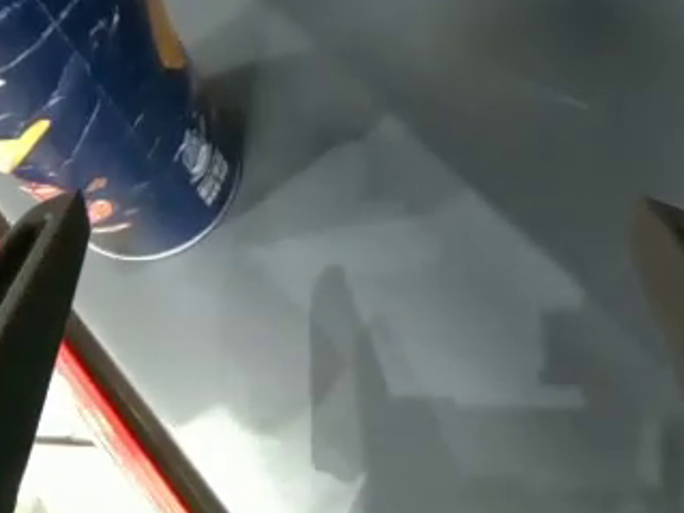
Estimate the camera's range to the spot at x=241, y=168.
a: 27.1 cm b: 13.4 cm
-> a
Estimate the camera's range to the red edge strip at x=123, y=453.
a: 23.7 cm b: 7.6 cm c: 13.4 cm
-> a
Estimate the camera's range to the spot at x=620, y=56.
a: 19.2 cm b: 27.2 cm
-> b
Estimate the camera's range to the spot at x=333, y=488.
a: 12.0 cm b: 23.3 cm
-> b
